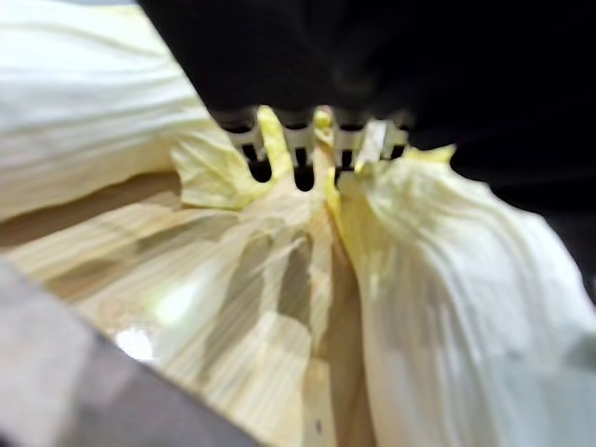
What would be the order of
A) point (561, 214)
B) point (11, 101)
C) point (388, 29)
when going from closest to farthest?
point (388, 29)
point (561, 214)
point (11, 101)

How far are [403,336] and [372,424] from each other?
1.68 inches

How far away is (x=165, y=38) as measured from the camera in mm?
65

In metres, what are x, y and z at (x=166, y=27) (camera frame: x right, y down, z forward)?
(-0.031, -0.045, 0.062)

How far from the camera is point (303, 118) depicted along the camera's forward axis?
3.88 inches

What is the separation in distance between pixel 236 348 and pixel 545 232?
0.168m

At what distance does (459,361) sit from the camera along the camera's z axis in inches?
4.14

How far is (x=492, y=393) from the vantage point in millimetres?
105

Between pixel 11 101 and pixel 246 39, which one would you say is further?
pixel 11 101

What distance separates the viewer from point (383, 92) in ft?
0.216

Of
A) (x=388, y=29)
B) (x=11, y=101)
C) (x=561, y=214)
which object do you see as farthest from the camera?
(x=11, y=101)

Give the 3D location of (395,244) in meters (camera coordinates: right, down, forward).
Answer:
(0.051, 0.007, 0.159)

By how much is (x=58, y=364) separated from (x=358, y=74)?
134 millimetres

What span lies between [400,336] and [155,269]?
0.126 m

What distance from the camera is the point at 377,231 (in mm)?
169

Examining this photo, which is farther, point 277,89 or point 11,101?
point 11,101

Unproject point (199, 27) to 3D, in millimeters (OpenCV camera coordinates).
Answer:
(-23, -44, 61)

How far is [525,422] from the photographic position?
3.96 inches

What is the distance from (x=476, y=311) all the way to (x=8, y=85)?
21.8 cm

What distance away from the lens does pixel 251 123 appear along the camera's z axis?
0.103 metres

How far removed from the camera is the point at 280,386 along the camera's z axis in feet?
0.420

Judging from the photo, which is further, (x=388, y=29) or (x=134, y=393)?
(x=134, y=393)
